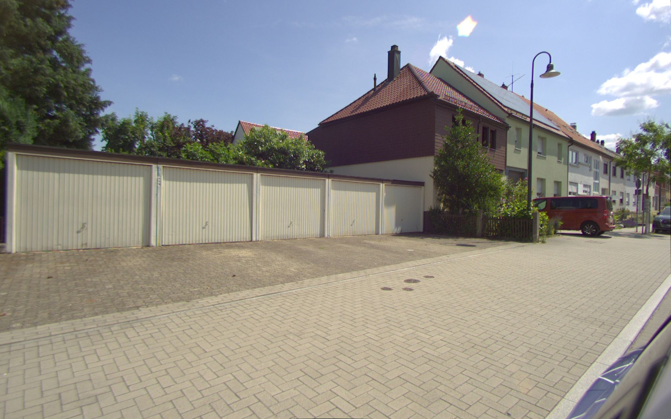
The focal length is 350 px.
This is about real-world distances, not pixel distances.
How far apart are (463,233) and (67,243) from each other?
14.1 meters

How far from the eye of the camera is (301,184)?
12507mm

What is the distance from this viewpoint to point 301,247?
10090 mm

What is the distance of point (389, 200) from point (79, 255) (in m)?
11.3

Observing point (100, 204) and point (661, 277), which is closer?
point (661, 277)

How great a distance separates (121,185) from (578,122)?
4978cm

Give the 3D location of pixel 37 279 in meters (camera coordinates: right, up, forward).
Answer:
(-4.80, -1.16, 5.66)

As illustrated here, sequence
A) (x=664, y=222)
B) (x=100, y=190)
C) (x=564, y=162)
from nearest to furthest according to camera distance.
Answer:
(x=100, y=190)
(x=664, y=222)
(x=564, y=162)

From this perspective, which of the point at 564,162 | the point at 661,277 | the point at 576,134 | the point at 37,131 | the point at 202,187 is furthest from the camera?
the point at 576,134

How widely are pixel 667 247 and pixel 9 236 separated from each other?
794 inches

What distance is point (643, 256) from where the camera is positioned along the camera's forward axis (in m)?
9.98

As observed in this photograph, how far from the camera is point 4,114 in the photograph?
964 cm

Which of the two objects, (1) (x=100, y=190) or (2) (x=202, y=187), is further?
(2) (x=202, y=187)

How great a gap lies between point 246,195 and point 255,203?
14.7 inches

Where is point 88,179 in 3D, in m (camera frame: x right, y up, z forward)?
(-5.98, 0.60, 8.54)

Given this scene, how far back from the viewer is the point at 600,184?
115ft

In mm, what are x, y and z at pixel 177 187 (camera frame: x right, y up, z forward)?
(-4368, 487, 9831)

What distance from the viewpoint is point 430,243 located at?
11.6 m

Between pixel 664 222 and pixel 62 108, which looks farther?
pixel 664 222

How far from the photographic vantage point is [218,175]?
10.6 meters

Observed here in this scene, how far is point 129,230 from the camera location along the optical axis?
9103 mm

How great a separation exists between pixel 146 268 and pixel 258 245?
3.87 meters

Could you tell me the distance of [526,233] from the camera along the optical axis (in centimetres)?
1348
